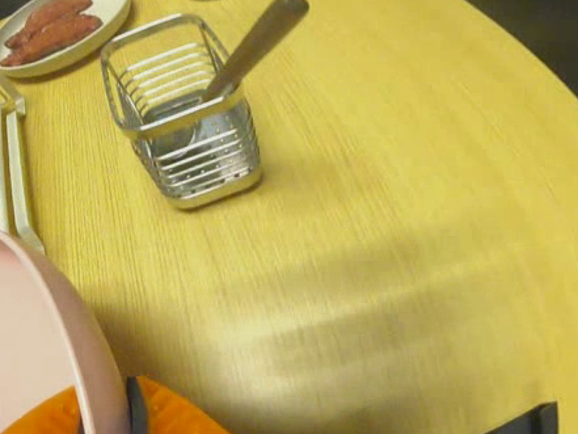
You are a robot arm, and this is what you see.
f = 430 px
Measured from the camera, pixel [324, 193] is 28 centimetres away.
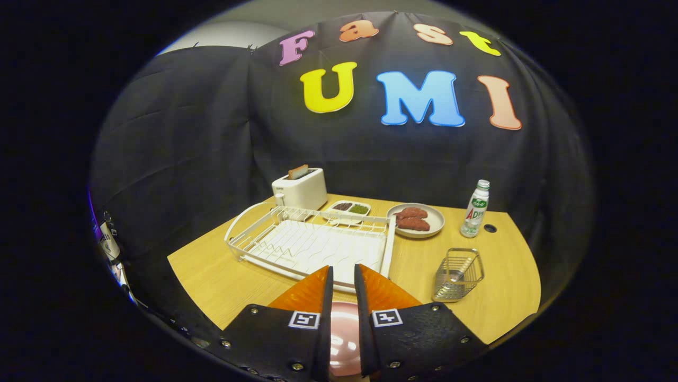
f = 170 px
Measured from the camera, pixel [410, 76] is 49 centimetres away.
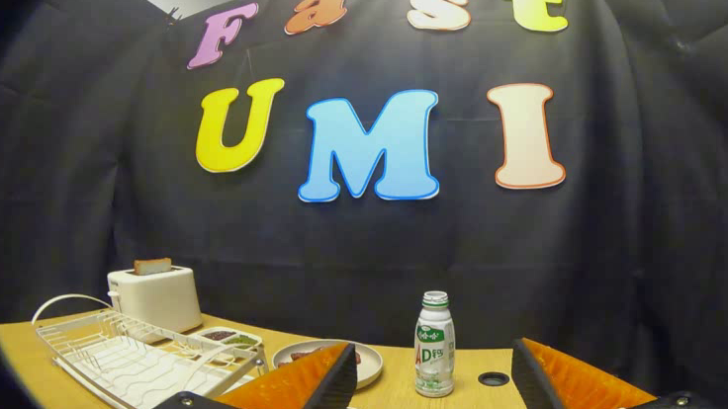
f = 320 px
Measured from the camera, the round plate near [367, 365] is 50 centimetres away.
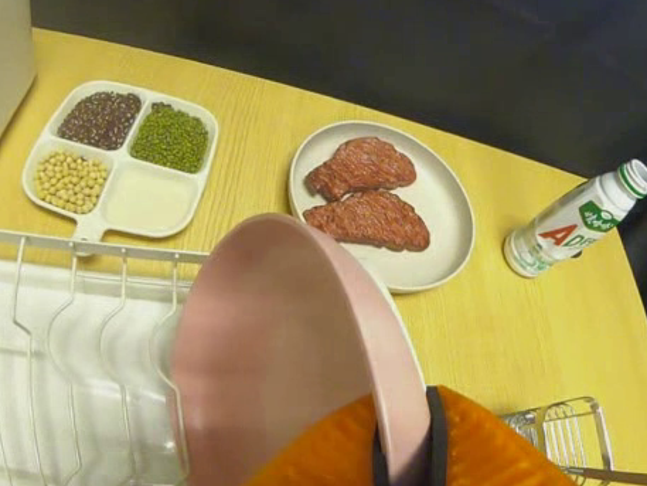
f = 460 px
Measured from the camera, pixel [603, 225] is 38 centimetres away.
